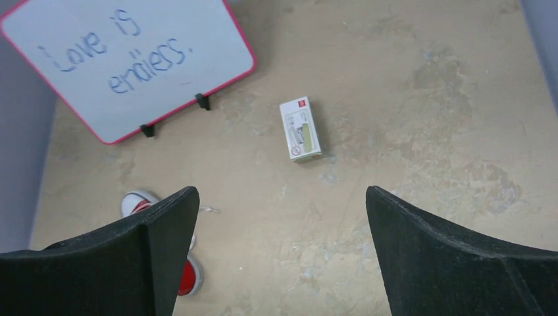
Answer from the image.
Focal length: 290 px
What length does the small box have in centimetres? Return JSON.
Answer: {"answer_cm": 11.4}
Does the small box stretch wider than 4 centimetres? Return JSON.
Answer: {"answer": true}
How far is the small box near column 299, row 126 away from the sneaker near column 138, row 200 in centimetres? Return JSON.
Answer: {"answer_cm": 36.1}
